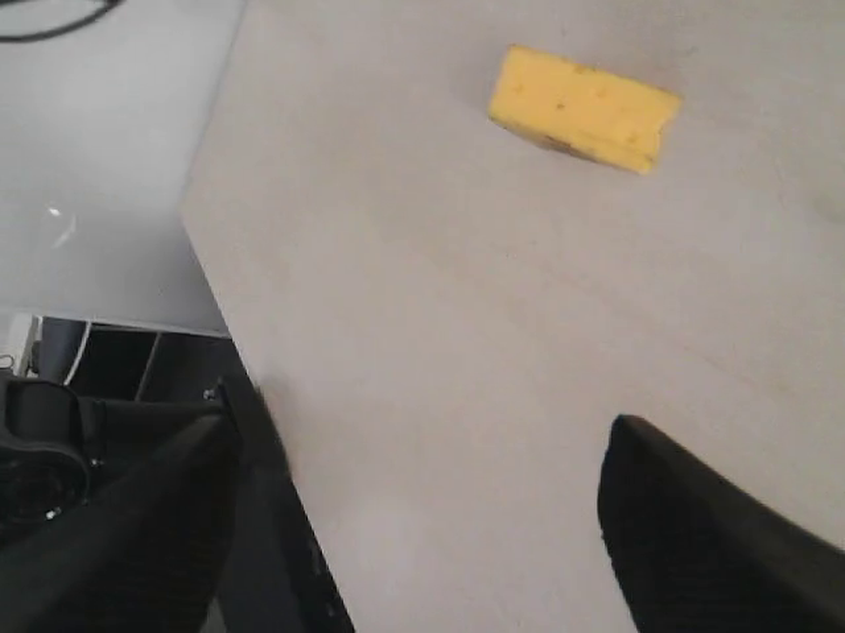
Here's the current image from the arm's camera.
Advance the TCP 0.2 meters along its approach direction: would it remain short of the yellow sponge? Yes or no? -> No.
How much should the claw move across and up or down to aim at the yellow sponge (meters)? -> 0.069 meters right, 0.048 meters up.
